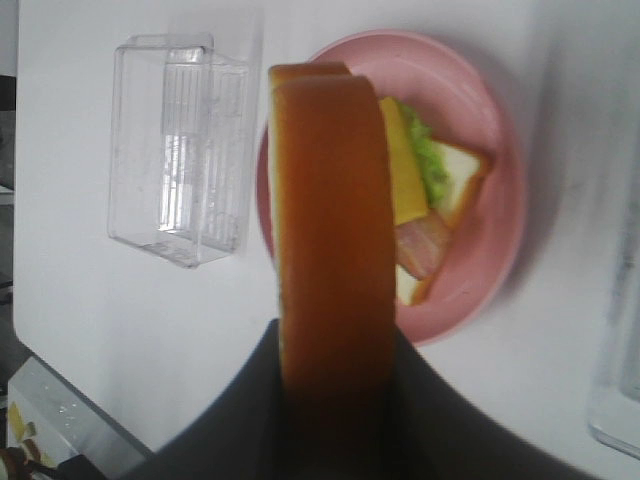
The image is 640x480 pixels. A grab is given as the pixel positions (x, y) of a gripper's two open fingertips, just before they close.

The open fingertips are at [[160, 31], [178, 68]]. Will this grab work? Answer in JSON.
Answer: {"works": false, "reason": "off_balance"}

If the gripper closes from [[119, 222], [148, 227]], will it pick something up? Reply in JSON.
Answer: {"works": false, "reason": "slips"}

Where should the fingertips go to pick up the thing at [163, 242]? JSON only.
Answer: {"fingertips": [[155, 262], [159, 220]]}

